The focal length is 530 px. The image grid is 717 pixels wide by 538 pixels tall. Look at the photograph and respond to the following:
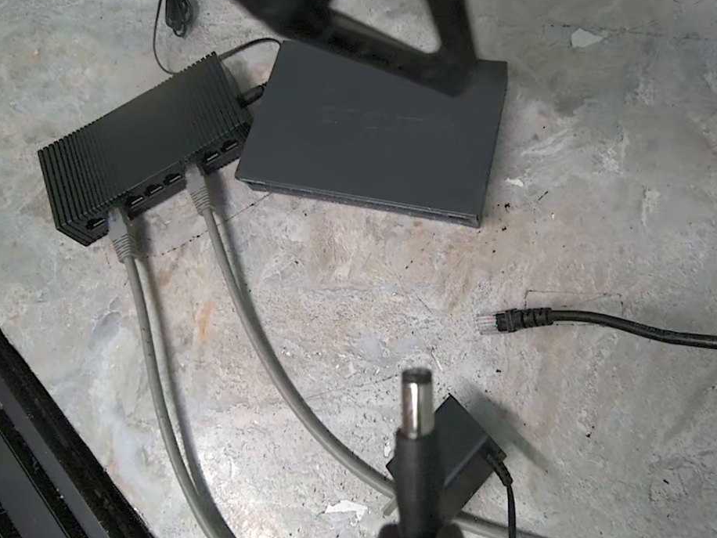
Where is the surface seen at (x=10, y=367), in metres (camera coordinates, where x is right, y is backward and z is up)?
(-0.229, -0.387, -0.061)

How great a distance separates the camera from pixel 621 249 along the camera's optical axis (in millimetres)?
295

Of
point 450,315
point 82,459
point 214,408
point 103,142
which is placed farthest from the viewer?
point 103,142

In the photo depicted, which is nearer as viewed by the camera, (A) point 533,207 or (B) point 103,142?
(A) point 533,207

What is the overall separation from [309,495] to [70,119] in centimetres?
32.8

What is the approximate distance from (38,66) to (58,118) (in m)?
0.06

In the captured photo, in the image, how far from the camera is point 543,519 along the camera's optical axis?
10.49 inches

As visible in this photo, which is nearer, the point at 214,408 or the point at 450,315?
the point at 450,315

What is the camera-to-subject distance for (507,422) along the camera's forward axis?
28.5 cm

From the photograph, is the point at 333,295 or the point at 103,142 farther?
the point at 103,142

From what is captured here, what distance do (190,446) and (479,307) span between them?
0.19 meters

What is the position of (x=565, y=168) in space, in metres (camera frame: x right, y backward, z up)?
(0.132, -0.318, 0.059)

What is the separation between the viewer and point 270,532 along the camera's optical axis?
0.30 meters

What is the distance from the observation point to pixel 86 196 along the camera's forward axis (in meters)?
0.37

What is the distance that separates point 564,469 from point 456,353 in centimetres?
8.0

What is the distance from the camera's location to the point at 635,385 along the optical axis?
27.2 cm

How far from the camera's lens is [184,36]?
0.43m

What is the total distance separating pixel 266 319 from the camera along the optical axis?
341 mm

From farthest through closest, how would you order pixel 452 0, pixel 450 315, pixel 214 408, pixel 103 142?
pixel 103 142
pixel 214 408
pixel 450 315
pixel 452 0

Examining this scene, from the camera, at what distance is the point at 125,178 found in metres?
0.37

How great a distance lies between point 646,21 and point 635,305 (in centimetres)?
18.8

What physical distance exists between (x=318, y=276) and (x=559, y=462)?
17.3cm

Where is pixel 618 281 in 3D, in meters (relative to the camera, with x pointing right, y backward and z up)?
(0.151, -0.290, -0.007)
